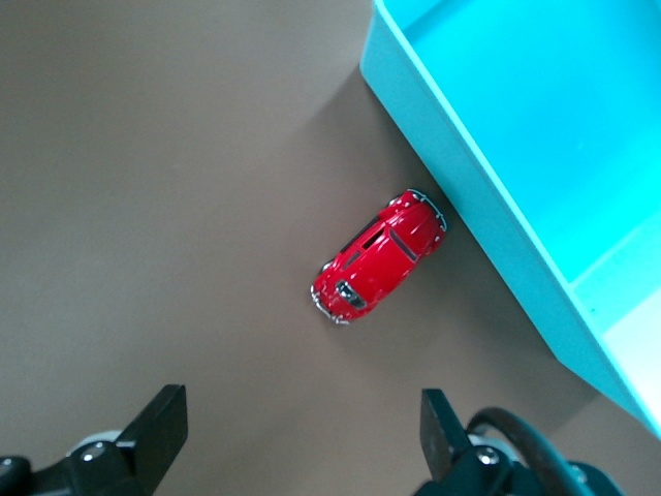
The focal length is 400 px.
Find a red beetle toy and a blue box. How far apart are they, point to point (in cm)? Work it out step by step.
Red beetle toy: at (409, 227), depth ≈ 27.0 cm
Blue box: at (527, 102), depth ≈ 30.2 cm
Difference in the image plane ≈ 13.7 cm
Depth difference = 30.2 - 27.0 = 3.2 cm
Total distance = sqrt(difference in the image plane^2 + depth difference^2) = sqrt(13.7^2 + 3.2^2) = 14.1 cm
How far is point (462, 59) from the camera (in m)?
0.29
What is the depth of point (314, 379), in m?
0.30
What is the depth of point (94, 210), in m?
0.27
